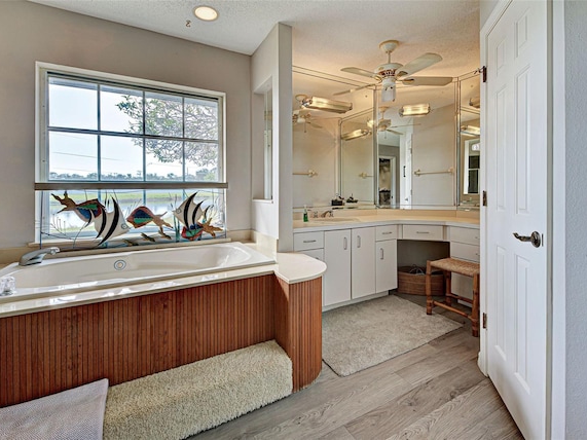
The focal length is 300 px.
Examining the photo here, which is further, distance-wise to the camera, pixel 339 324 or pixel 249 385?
pixel 339 324

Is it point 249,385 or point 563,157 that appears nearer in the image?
point 563,157

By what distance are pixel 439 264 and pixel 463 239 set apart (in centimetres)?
37

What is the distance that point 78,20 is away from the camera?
7.46ft

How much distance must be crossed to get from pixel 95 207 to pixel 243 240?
128 cm

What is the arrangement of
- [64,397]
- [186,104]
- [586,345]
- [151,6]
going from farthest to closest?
[186,104] → [151,6] → [64,397] → [586,345]

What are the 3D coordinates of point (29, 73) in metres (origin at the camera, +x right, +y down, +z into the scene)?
(-1.88, -1.04, 2.13)

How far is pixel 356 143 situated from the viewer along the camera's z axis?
3700 mm

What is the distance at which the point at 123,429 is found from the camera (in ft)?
4.20

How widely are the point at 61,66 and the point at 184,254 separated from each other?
1678 millimetres

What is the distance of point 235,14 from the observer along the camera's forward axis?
227 cm

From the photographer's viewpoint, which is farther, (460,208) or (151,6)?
(460,208)

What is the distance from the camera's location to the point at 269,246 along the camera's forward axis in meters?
2.66

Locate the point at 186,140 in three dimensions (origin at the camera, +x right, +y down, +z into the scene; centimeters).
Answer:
(-98, -73, 274)

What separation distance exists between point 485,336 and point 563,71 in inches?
59.0

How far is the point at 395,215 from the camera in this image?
3.76 metres

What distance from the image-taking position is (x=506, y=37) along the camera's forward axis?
60.8 inches

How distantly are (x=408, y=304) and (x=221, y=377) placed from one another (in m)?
2.15

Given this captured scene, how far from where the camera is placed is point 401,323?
102 inches

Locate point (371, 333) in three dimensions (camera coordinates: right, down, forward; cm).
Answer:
(64, 92, 241)

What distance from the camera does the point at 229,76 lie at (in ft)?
9.42

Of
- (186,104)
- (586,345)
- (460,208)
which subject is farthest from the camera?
(460,208)

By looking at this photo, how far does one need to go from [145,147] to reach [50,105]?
676 mm
